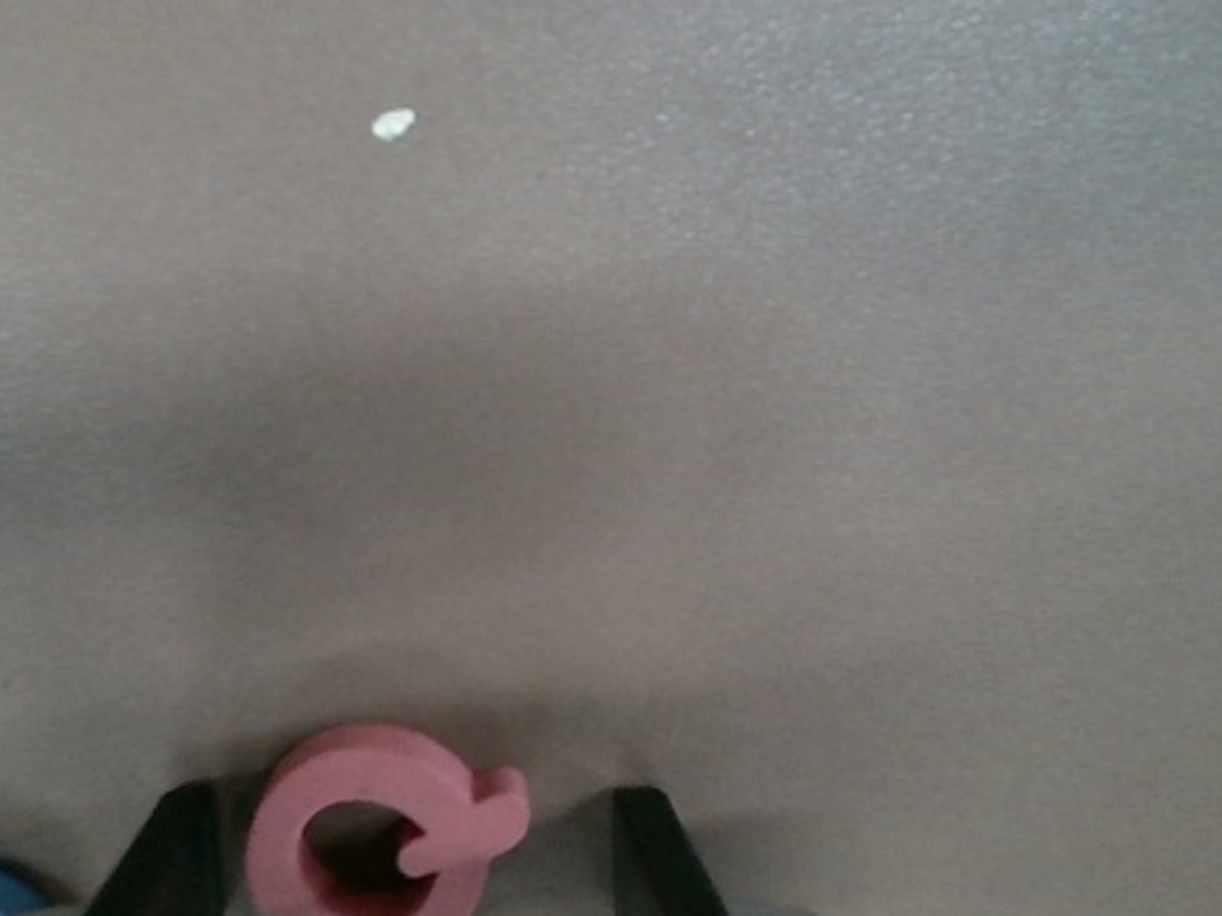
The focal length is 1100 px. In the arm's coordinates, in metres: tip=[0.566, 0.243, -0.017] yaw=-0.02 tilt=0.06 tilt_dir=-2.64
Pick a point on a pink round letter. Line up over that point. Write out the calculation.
Pink round letter: pixel (387, 843)
Spot straight below the gripper: (416, 835)
Error right in the picture ≈ -0.003 m
Error up in the picture ≈ 0.004 m
Picture right, in the arm's axes = (cos(yaw), sin(yaw)) = (cos(-0.02), sin(-0.02)) = (1.000, -0.020)
Picture up, in the arm's axes = (-sin(yaw), cos(yaw)) = (0.020, 1.000)
Move = error right * picture right + error up * picture up = -0.003 * (1.000, -0.020) + 0.004 * (0.020, 1.000) = (-0.003, 0.004) m
Goal = tip + move = (0.566, 0.243) + (-0.003, 0.004) = (0.563, 0.247) m
Distance to move = sqrt((-0.003)^2 + 0.004^2) = 0.005 m
Lined up already (within 0.02 m)? 0.005 < 0.02, so yes
